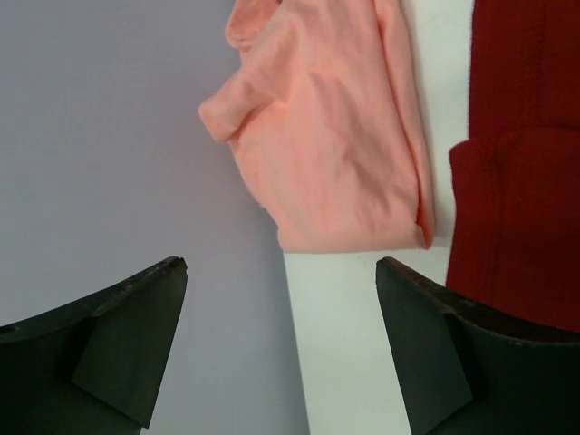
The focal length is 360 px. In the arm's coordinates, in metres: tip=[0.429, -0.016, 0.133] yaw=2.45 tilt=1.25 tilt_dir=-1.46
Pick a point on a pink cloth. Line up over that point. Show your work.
Pink cloth: at (317, 115)
Where the gripper would land: (452, 237)
Offset right in the picture ≈ -0.086 m
Offset up in the picture ≈ 0.073 m
Picture right, in the arm's axes = (cos(yaw), sin(yaw)) = (cos(2.45), sin(2.45)) = (-0.770, 0.638)
Picture up, in the arm's axes = (-sin(yaw), cos(yaw)) = (-0.638, -0.770)
Move = offset right · picture right + offset up · picture up = -0.086 · (-0.770, 0.638) + 0.073 · (-0.638, -0.770) = (0.020, -0.111) m
New position = tip + move = (0.429, -0.016) + (0.020, -0.111) = (0.449, -0.127) m
Distance to move = √(0.020² + (-0.111)²) = 0.113 m
Lined up before the move (within 0.02 m)? 0.113 ≥ 0.02, so no
